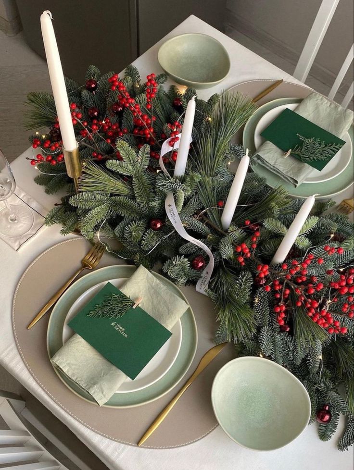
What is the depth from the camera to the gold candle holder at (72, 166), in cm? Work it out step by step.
Opposite edges: (70, 151), (77, 190)
True span parallel to the image plane: about 6.7 cm
Span in the image = sqrt((77 - 70)^2 + (190 - 151)^2) = 40 px
Focal length: about 430 px
Depth = focal length * true span / span in the image = 430 * 6.7 / 40 = 72.0 cm
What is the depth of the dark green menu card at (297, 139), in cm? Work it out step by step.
Opposite edges: (271, 121), (333, 157)
True span parallel to the image plane: about 16.1 cm
Span in the image = sqrt((333 - 271)^2 + (157 - 121)^2) = 72 px
Depth = focal length * true span / span in the image = 430 * 16.1 / 72 = 96.2 cm
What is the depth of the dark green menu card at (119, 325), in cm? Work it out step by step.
Opposite edges: (86, 303), (152, 358)
True span parallel to the image plane: about 14.7 cm
Span in the image = sqrt((152 - 86)^2 + (358 - 303)^2) = 86 px
Depth = focal length * true span / span in the image = 430 * 14.7 / 86 = 73.5 cm
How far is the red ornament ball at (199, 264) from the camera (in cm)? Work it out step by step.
Opposite edges: (198, 256), (198, 270)
True span parallel to the image plane: about 2.6 cm
Span in the image = 270 - 256 = 14 px
Depth = focal length * true span / span in the image = 430 * 2.6 / 14 = 79.9 cm
